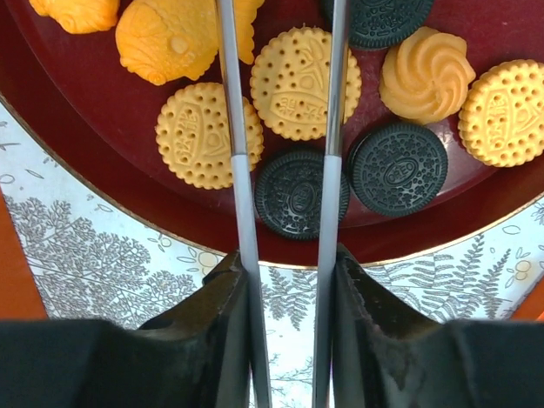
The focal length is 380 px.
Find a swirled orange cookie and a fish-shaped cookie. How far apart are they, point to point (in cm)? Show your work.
Swirled orange cookie: at (426, 73), depth: about 15.7 cm
Fish-shaped cookie: at (171, 33), depth: about 14.6 cm
Difference in the image plane: about 10.4 cm
Depth difference = 15.7 - 14.6 = 1.1 cm
Straight-line distance = sqrt(difference in the image plane^2 + depth difference^2) = sqrt(10.4^2 + 1.1^2) = 10.5 cm
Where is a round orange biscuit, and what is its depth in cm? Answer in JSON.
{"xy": [297, 83], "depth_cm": 16.1}
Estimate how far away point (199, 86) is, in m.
0.16
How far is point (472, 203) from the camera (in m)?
0.19
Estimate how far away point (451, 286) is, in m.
0.22
